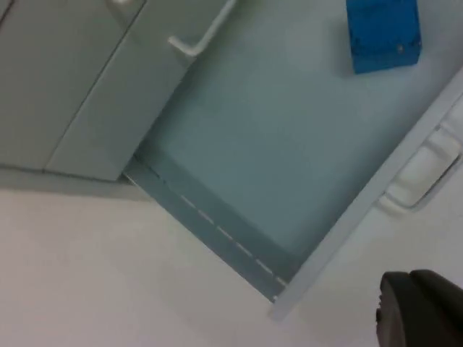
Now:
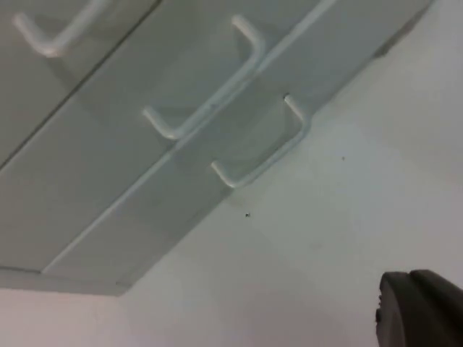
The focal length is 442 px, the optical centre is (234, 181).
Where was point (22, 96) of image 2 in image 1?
[93, 60]
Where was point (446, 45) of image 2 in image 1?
out of view
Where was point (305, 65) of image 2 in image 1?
out of view
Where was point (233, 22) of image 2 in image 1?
out of view
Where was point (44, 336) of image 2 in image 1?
[132, 259]
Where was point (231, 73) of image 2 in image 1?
[219, 12]
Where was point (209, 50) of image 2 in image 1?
out of view
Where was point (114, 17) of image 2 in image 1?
out of view
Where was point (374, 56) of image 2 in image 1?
out of view
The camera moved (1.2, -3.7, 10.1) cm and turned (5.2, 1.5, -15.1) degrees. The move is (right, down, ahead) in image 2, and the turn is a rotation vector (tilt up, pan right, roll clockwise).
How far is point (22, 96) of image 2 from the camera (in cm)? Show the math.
Match in image 1: (93, 60)
Lens distortion: small
With the camera's turn undone = (93, 60) rotated by (-5.2, -1.5, 15.1) degrees = (115, 68)
Disparity in x = 115 - 22 = 93 px
Pixels from centre = 115 - 234 = -119 px
Depth = (focal length · move right - pixels from centre · move ahead) / disparity = (442 · 1.2 - (-119) · 10.1) / 93 = (530.4 - (-1201.9)) / 93 = 1732.3 / 93 = 18.6 cm
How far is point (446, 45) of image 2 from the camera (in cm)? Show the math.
Match in image 1: out of view, so can't triangulate
Estimated depth ≈ 31.4 cm
